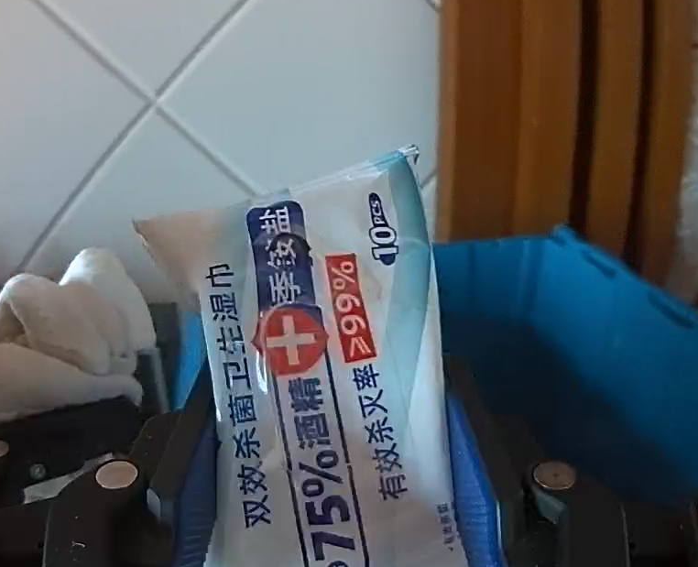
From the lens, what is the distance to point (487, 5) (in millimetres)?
730

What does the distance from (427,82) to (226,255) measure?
82.6 cm

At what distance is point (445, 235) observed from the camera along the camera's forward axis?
86.6 cm

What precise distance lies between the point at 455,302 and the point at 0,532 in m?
0.58

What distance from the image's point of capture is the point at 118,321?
0.17 m

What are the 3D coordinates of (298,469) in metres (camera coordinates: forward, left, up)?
(0.100, 0.009, -0.034)

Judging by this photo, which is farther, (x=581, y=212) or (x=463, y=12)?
(x=581, y=212)

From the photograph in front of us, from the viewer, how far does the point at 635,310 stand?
473 millimetres

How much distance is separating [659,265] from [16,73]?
1158 millimetres

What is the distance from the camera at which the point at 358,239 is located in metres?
0.12

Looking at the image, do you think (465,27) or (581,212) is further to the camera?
(581,212)

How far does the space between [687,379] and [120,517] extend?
1.498 feet

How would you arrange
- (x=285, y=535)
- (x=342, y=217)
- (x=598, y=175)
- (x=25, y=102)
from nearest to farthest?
(x=285, y=535)
(x=342, y=217)
(x=25, y=102)
(x=598, y=175)

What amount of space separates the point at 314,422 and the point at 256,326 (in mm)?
22

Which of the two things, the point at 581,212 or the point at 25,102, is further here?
the point at 581,212

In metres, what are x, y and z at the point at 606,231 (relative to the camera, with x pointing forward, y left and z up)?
(0.913, -0.449, 0.082)

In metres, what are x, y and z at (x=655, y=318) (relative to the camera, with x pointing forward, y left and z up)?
(0.446, -0.268, -0.037)

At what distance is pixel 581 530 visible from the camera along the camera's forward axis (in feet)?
0.22

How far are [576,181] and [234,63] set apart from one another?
1.907 feet

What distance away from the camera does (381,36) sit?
81.4 cm

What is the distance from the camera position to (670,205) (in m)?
0.93

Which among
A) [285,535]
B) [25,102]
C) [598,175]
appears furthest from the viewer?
[598,175]

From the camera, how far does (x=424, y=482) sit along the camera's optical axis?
10.0cm
